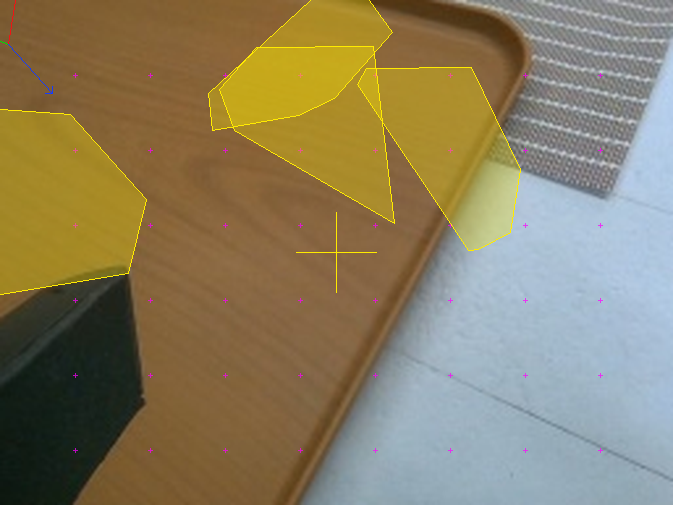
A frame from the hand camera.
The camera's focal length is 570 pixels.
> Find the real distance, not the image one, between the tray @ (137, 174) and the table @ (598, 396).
Roughly 0.198 meters in a straight line.
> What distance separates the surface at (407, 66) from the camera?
Looks like 0.256 meters.
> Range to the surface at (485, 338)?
That's 0.190 meters.
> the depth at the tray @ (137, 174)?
Looks like 0.247 meters.
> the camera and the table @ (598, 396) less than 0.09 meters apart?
Nope
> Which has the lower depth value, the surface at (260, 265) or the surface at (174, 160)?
The surface at (260, 265) is closest.
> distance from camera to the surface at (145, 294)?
Somewhere near 0.215 meters.
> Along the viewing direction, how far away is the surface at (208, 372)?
I'd estimate 0.195 meters.
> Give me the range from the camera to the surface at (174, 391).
It's roughly 0.194 meters from the lens.
